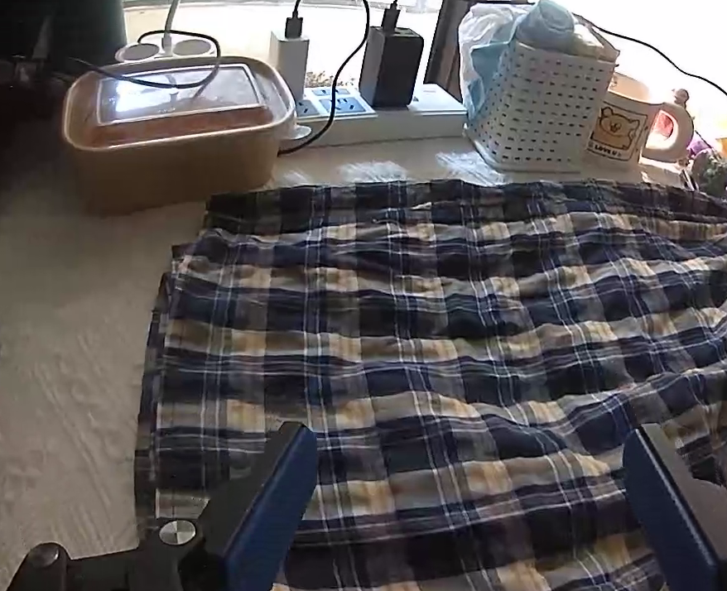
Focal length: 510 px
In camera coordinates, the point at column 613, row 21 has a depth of 67.8 in.
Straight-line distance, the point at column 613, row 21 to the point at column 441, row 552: 87.5 in.
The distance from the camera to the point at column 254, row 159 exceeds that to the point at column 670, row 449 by 9.9 in.
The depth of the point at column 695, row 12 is 58.6 in.
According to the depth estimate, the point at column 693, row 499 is 2.8 in from the camera.
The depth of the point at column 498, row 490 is 7.1 in.
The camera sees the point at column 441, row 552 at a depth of 6.7 in.
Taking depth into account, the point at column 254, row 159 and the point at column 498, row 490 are 10.3 in apart.
